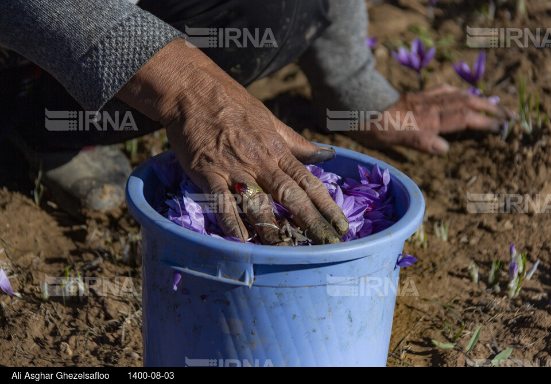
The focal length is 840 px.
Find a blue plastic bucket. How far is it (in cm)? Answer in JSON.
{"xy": [268, 288], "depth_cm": 59.5}
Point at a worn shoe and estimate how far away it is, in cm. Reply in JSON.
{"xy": [82, 177], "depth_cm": 94.4}
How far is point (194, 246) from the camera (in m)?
0.588
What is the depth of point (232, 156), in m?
0.644
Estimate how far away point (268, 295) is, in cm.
59.8
